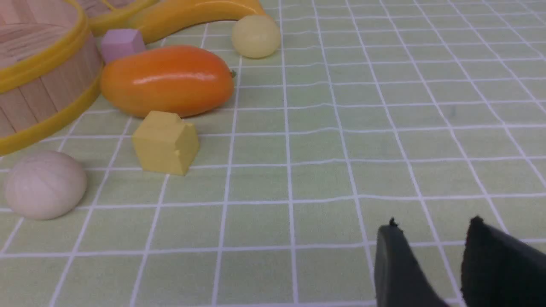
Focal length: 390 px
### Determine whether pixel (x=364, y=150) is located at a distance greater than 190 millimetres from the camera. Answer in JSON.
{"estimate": true}

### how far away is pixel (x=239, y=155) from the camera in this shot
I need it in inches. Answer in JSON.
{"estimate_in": 12.8}

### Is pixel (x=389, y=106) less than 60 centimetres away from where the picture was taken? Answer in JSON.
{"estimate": true}

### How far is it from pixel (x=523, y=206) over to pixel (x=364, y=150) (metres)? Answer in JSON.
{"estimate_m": 0.121}

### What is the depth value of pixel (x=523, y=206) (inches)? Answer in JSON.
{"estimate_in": 11.0}

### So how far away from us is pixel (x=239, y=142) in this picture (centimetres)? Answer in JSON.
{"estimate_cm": 33.9}

